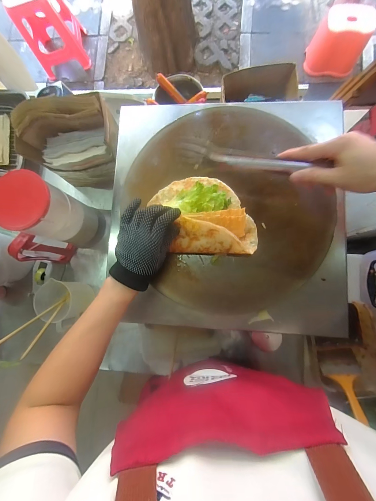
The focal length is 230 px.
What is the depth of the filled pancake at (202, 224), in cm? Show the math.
Edges: (147, 203), (256, 249)
Physical span: about 20.3 cm
Span in pixels = sqrt((256 - 147)^2 + (249 - 203)^2) = 118 px
Distance from the camera = focal length * physical span / span in pixels = 230 * 20.3 / 118 = 39.6 cm
